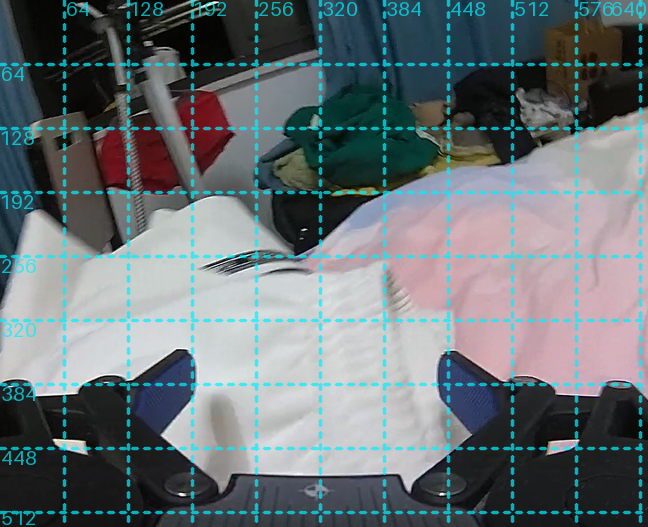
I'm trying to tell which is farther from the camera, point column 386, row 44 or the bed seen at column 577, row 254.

point column 386, row 44

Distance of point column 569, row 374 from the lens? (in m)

0.2 metres

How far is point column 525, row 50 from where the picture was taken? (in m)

1.6 metres

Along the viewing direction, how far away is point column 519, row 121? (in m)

1.2 metres

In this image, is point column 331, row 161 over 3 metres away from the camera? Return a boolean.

false

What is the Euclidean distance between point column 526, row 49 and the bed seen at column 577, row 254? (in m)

1.7 metres

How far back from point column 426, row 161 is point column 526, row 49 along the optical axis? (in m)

0.4 metres

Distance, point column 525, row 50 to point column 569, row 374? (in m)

1.9 metres

